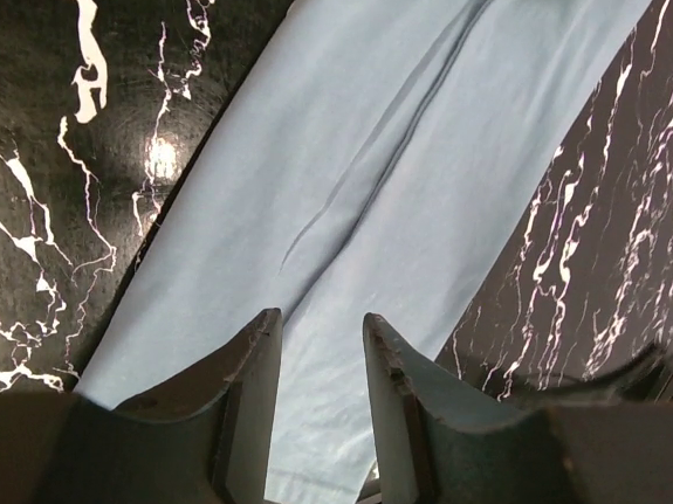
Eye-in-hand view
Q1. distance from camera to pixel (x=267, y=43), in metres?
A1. Approximately 0.233 metres.

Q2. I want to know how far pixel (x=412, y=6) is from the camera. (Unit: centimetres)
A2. Approximately 27.3 centimetres.

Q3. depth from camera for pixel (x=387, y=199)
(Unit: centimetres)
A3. Approximately 30.5 centimetres.

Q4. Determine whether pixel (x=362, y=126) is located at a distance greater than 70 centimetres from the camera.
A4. Nope.

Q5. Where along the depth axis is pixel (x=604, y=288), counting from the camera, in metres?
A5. Approximately 0.510 metres.

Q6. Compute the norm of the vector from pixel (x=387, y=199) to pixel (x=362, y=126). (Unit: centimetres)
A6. Approximately 5.2 centimetres.

